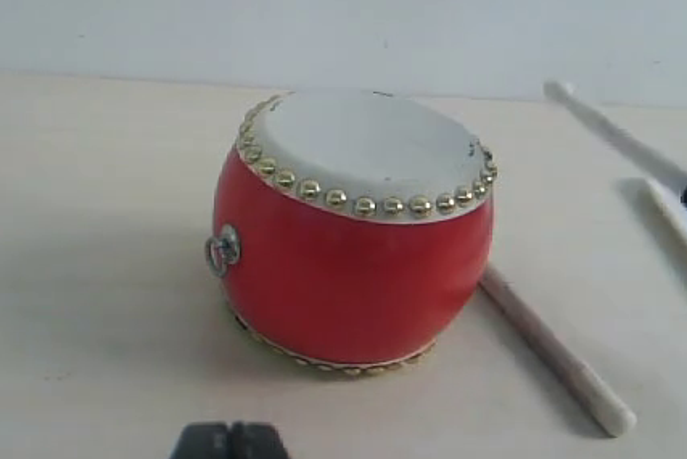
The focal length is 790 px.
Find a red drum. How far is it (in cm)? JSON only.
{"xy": [348, 248], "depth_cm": 34.5}
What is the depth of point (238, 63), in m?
0.685
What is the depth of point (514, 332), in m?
0.447
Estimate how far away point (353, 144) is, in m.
0.370
